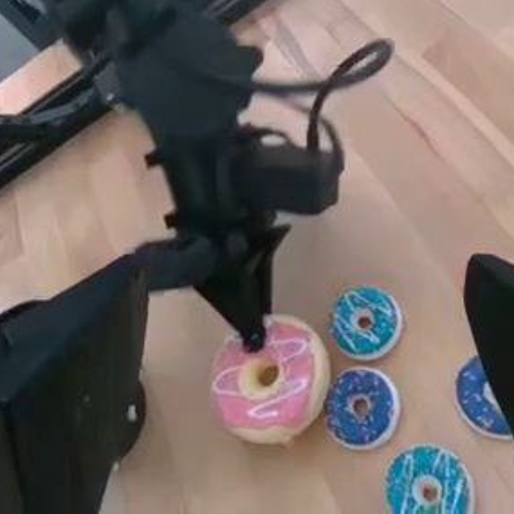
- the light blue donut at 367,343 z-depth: 39 cm
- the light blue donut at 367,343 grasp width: 5 cm
